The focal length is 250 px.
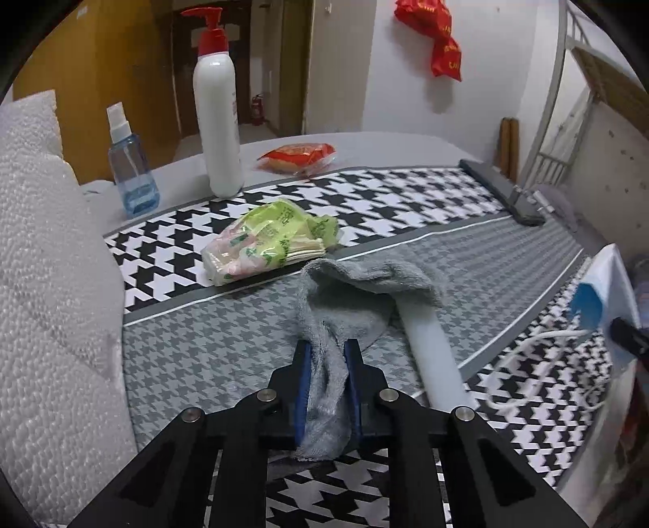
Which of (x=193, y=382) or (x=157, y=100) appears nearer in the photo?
(x=193, y=382)

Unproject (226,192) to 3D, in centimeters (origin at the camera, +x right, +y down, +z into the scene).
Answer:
(-9.8, -8.8, 22.0)

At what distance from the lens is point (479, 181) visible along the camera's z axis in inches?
12.12

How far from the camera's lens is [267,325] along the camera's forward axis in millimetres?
141

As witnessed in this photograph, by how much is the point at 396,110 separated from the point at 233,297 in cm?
139.7

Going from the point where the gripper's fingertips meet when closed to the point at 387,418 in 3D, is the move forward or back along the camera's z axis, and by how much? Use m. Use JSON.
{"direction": "back", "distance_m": 0.062}

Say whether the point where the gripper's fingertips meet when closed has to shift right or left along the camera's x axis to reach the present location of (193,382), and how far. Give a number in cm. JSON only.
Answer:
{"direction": "left", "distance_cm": 7.2}

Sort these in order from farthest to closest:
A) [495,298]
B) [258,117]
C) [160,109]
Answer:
[258,117] → [160,109] → [495,298]

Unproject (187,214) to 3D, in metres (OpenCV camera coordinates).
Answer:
(-0.135, -0.066, 0.209)

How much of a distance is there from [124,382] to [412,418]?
152 mm

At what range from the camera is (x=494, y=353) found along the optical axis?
134mm

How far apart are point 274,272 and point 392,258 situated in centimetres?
8.7

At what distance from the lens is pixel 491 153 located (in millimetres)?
1578

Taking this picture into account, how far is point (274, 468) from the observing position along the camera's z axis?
0.297ft

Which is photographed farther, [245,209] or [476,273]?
[245,209]

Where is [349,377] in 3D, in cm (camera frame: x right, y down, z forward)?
(0.9, 3.6, 9.0)

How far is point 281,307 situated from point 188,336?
6.1cm

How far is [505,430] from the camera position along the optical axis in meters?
0.099

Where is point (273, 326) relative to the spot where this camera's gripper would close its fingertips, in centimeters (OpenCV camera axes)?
(-3.0, -0.9, 1.0)

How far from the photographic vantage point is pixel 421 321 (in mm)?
136

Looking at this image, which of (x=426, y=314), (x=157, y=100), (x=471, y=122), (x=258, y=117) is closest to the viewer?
(x=426, y=314)

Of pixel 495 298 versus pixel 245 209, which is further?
pixel 245 209

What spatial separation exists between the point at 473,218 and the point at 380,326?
7.45 inches

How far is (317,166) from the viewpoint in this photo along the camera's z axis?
25.4 cm

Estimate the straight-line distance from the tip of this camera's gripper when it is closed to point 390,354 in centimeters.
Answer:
3.7

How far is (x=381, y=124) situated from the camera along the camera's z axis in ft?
3.722

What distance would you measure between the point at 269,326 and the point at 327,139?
13.12 inches
